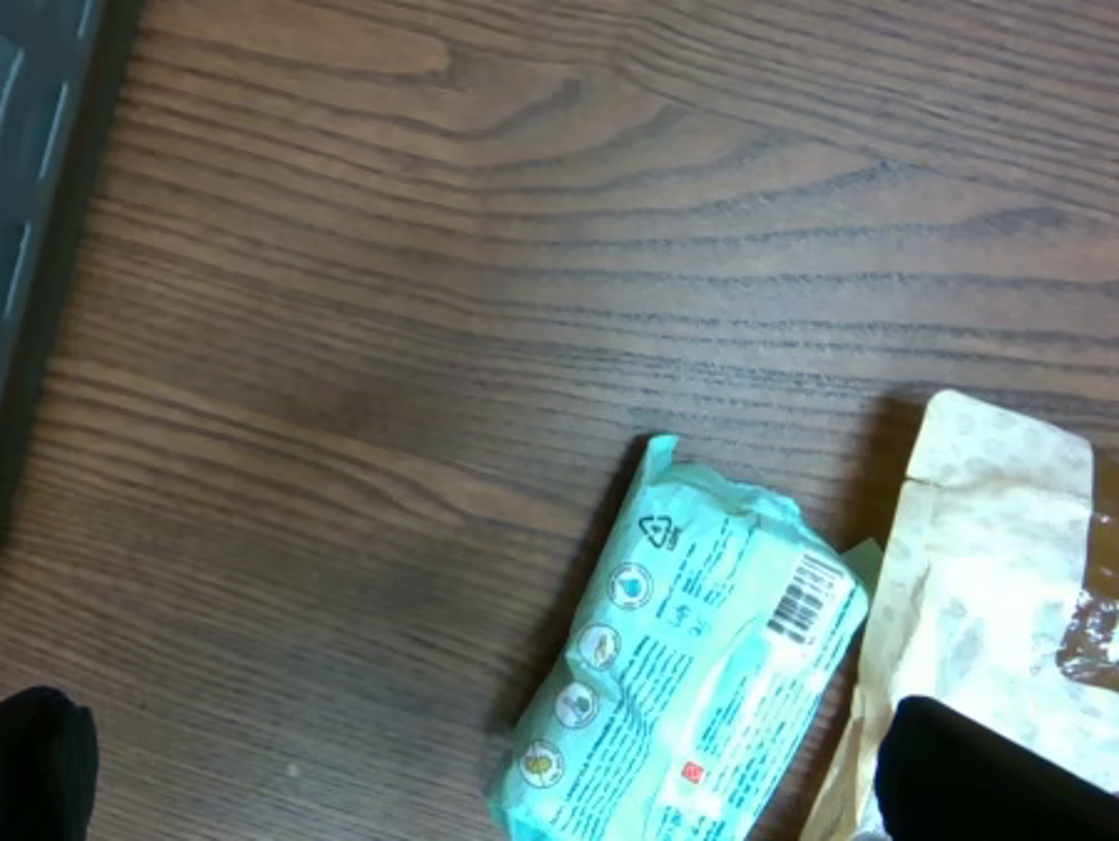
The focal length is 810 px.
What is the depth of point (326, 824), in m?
0.26
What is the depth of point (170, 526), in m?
0.26
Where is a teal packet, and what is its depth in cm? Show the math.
Position in the image: (662, 725)
Edges: (572, 630), (799, 743)
Apparent span = sqrt((799 - 572)^2 + (743 - 630)^2) = 254 px
Physical span: about 7.2 cm
Depth = focal length * physical span / apparent span = 810 * 7.2 / 254 = 23.0 cm
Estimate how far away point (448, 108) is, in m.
0.24
